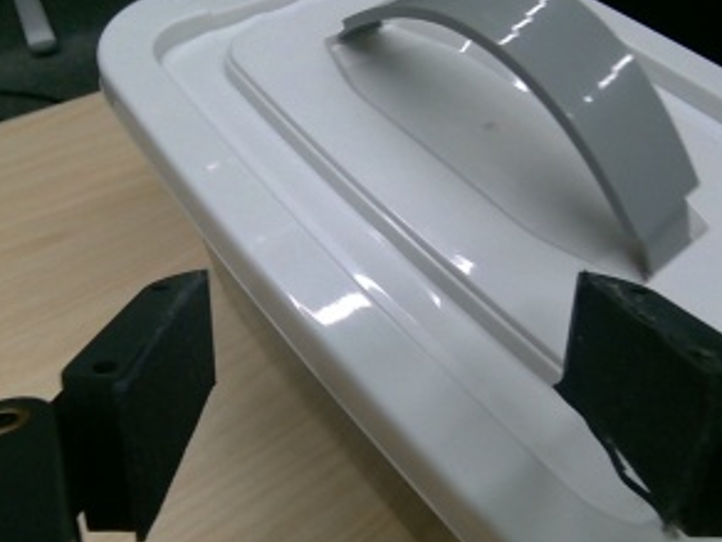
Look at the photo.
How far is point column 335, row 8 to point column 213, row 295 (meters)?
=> 0.149 m
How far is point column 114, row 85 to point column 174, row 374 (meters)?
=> 0.147 m
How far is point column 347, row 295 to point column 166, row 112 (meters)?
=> 0.099 m
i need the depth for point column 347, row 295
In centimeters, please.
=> 13.2 cm
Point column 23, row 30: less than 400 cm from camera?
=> yes
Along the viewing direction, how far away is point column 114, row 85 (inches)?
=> 7.4 in
